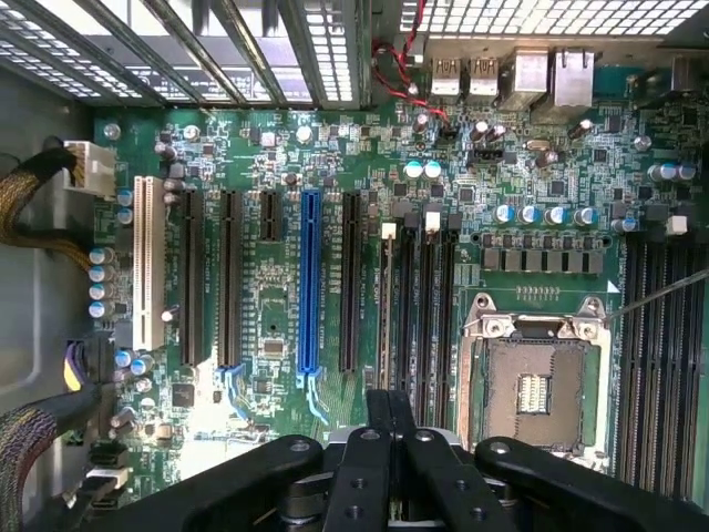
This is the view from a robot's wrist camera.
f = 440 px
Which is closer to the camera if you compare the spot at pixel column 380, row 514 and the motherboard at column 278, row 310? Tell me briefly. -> The spot at pixel column 380, row 514.
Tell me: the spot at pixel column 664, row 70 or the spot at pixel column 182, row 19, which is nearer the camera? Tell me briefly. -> The spot at pixel column 182, row 19 is nearer the lens.
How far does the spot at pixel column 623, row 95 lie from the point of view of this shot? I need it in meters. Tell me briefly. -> Looks like 0.215 m.
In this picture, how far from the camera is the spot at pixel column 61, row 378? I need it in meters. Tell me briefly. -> It's 0.216 m away.
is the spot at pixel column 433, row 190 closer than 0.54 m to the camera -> Yes.
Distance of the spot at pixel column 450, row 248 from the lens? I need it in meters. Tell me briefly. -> Roughly 0.219 m from the viewpoint.
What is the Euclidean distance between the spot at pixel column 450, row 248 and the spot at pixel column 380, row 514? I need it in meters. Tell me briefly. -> It's about 0.161 m.
